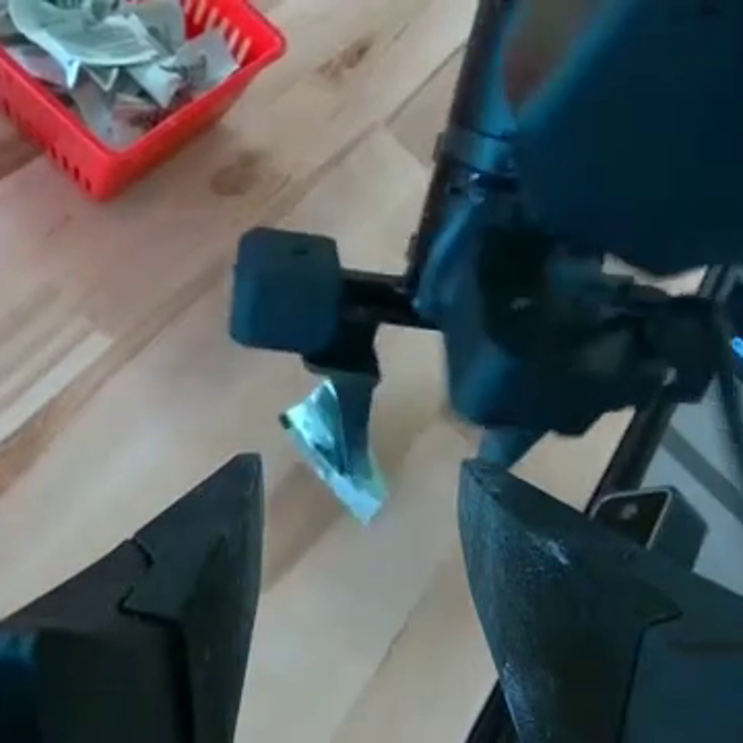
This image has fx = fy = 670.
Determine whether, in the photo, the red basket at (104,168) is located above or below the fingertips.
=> above
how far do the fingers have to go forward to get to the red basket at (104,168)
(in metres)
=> 0.19 metres
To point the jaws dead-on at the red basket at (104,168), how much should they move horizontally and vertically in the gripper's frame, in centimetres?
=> 9 centimetres left, 4 centimetres up
